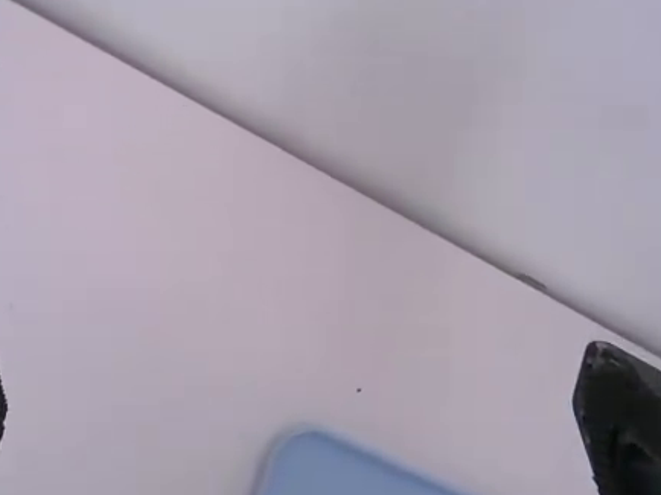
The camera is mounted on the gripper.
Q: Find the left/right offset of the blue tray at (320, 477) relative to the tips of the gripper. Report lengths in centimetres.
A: 2.3 cm to the right.
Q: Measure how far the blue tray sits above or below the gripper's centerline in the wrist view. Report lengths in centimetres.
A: 28.9 cm down.
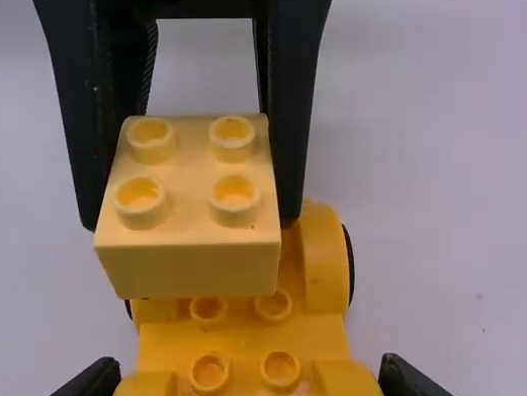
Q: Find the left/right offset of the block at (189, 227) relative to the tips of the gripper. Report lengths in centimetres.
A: 1.1 cm to the left.
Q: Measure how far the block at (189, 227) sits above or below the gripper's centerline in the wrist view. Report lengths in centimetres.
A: 4.2 cm up.
